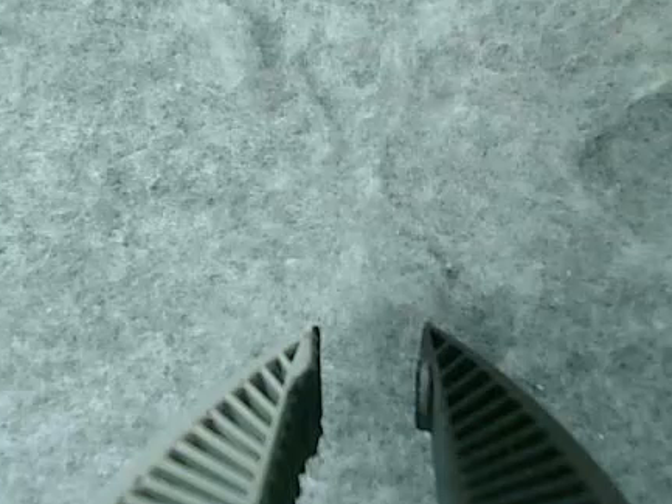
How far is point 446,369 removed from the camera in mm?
119

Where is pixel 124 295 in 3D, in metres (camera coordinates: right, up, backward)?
(-0.045, -0.009, -0.154)

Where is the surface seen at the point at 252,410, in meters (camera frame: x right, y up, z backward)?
(-0.013, -0.025, -0.110)

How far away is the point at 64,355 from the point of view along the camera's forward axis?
6.02 inches

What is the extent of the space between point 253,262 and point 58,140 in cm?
5.4

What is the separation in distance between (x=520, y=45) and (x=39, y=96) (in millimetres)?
109

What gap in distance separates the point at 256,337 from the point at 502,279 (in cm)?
5.2

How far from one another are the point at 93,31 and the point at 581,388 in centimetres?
13.5

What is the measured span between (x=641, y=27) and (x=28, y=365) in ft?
0.493

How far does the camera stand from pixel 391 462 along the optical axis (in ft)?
0.448

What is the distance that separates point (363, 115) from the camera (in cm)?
15.5

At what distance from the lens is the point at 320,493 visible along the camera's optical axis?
0.451 ft

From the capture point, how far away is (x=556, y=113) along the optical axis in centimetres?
14.8

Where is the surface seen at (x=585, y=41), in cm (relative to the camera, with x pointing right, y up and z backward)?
(5.5, 4.6, -15.1)

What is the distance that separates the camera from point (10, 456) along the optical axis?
0.490 feet

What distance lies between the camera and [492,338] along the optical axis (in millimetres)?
139

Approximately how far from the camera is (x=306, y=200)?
15.2 centimetres

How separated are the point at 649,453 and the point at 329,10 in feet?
0.383
